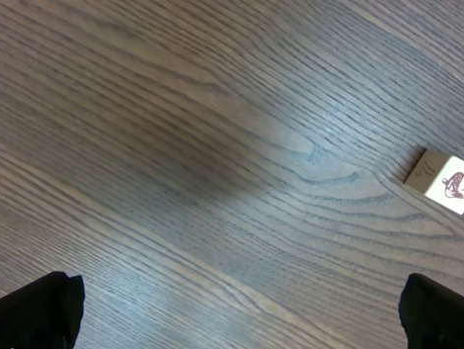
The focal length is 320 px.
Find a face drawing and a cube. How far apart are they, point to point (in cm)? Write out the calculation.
Face drawing: at (461, 186), depth: about 20.6 cm
Cube: at (443, 178), depth: about 20.6 cm
Gap across the image: about 1.3 cm
Depth gap = 20.6 - 20.6 = 0.0 cm
Distance = sqrt(gap across the image^2 + depth gap^2) = sqrt(1.3^2 + 0.0^2) = 1.3 cm
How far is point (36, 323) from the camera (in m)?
0.08
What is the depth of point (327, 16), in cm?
21.2
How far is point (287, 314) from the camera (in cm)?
26.5
